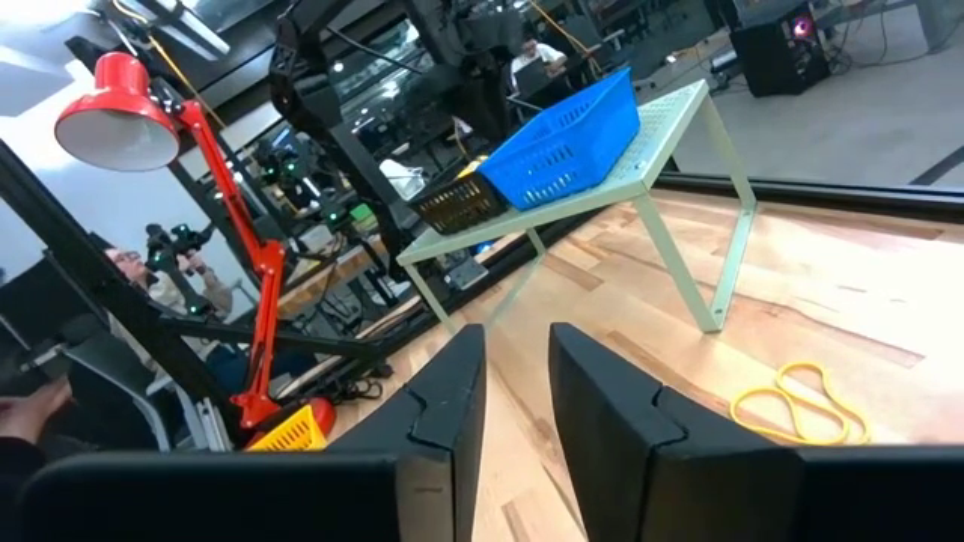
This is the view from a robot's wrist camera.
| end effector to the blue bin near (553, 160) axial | 12.6 inches |
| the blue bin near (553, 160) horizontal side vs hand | right |
